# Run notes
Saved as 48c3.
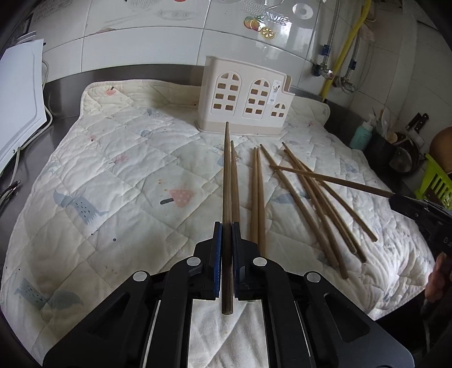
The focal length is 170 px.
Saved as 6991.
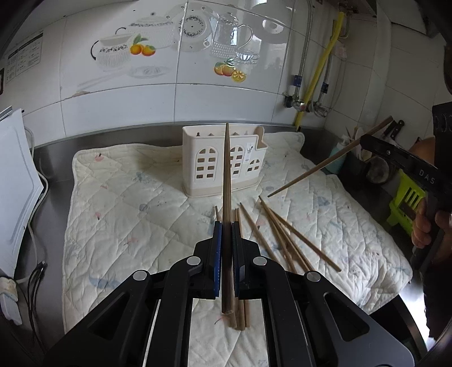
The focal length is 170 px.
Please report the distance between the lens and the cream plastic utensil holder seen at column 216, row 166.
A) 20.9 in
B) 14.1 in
B) 14.1 in
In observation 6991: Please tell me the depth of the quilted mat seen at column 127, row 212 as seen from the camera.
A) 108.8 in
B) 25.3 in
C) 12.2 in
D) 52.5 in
C) 12.2 in
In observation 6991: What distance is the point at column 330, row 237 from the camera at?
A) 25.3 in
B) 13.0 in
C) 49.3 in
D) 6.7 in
B) 13.0 in
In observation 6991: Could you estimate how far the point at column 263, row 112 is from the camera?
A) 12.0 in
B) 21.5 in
B) 21.5 in
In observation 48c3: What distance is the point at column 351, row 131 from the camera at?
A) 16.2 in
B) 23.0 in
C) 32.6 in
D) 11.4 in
B) 23.0 in
